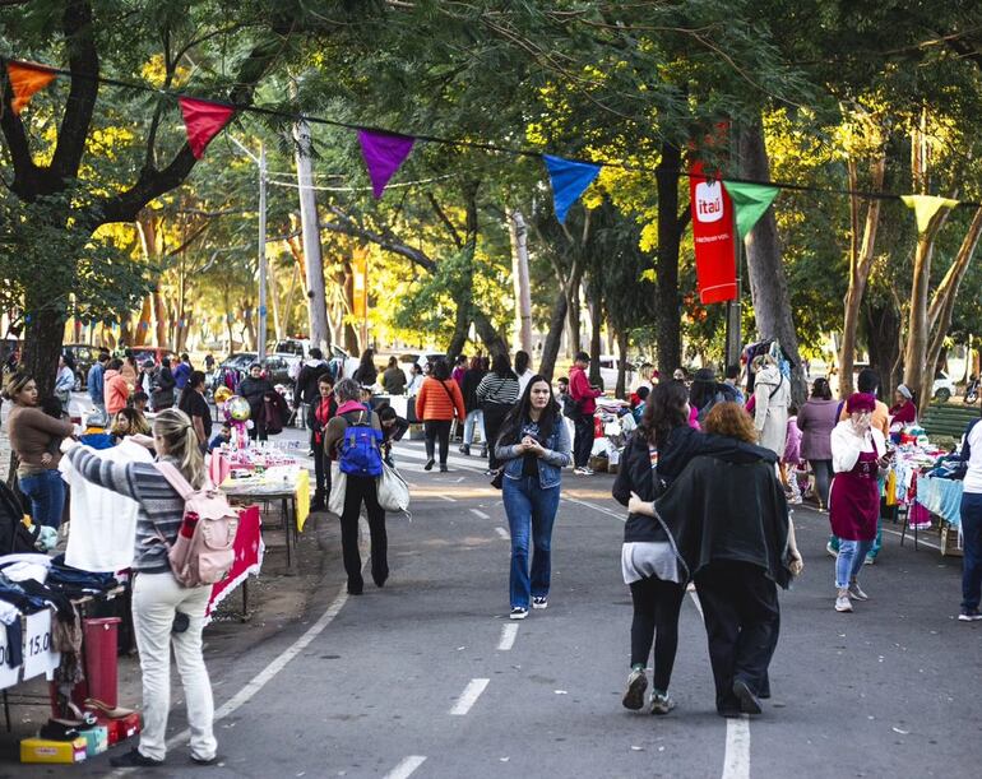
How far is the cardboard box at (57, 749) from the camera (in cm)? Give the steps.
Opposite edges: (19, 750), (86, 751)
Physical size ≈ 34.6 cm
Size in pixels = √((86 - 19)² + (751 - 750)²) = 67 px
Focal length ≈ 1460 px
Distance from the camera = focal length · physical size / size in pixels = 1460 · 34.6 / 67 = 754.0 cm
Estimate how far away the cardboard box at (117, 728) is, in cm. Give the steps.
Opposite edges: (101, 724), (136, 712)
Physical size ≈ 20.6 cm
Size in pixels = √((136 - 101)² + (724 - 712)²) = 37 px
Distance from the camera = focal length · physical size / size in pixels = 1460 · 20.6 / 37 = 812.9 cm
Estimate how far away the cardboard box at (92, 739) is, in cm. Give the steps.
Opposite edges: (95, 725), (95, 756)
Physical size ≈ 16.0 cm
Size in pixels = 756 - 725 = 31 px
Distance from the camera = focal length · physical size / size in pixels = 1460 · 16.0 / 31 = 753.5 cm
